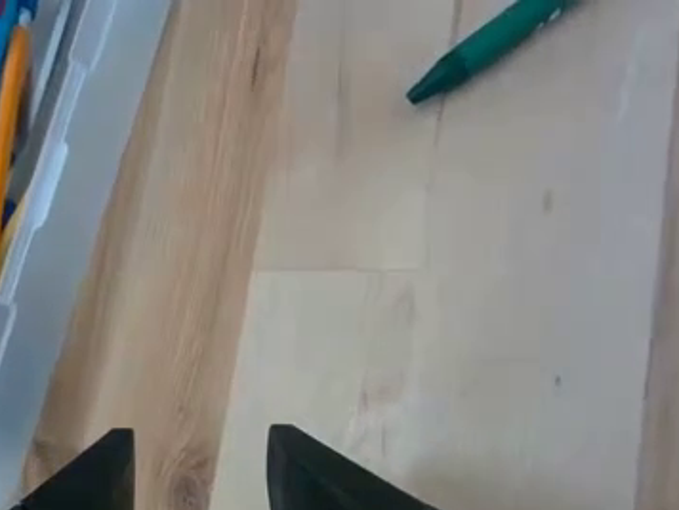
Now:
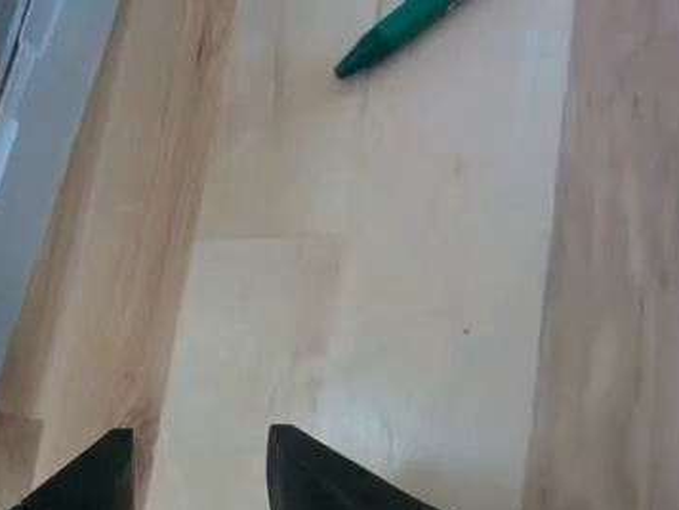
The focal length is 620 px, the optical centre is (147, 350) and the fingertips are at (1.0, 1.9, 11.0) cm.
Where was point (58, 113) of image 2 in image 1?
[106, 132]
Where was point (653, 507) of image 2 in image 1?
out of view
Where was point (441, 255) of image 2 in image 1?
[529, 295]
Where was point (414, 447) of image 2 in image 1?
[505, 493]
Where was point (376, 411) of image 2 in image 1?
[459, 456]
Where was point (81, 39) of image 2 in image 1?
[130, 54]
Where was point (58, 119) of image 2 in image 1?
[106, 139]
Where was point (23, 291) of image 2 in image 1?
[69, 317]
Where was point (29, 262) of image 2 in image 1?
[75, 288]
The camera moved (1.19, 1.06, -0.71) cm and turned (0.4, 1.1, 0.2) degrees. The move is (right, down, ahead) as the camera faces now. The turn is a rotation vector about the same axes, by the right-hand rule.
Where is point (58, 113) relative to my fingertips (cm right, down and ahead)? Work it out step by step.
Match in image 1: (106, 132)
Lens distortion: small
Corrected for the turn = (106, 132) rotated by (-0.4, -1.1, -0.2) degrees = (93, 137)
Disparity in x = 93 - 58 = 35 px
Pixels from centre = 93 - 147 = -54 px
Depth = (focal length * move right - pixels from centre * move ahead) / disparity = (620 * 1.19 - (-54) * (-0.71)) / 35 = (737.8 - 38.34) / 35 = 699.46 / 35 = 20.0 cm
Right of the camera = (x - centre x) * depth / focal length = (58 - 147) * 20.0 / 620 = -2.9 cm
Down from the camera = (y - centre y) * depth / focal length = (113 - 350) * 20.0 / 620 = -7.6 cm
From the fingertips = (right, down, depth) - fingertips = (-2.9, -7.6, 20.0) - (1.0, 1.9, 11.0) = (-3.9, -9.5, 9.0) cm
If I closed now, would that point be between the fingertips? no
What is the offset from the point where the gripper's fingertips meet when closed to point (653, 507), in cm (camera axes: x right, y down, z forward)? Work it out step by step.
Match in image 1: out of view, so can't triangulate
Depth: about 10.8 cm
Right of the camera: about 9.0 cm
Down from the camera: about 2.8 cm
From the fingertips = (right, down, depth) - fingertips = (9.0, 2.8, 10.8) - (1.0, 1.9, 11.0) = (8.0, 0.9, -0.2) cm
If I closed now, would that point be between the fingertips? no
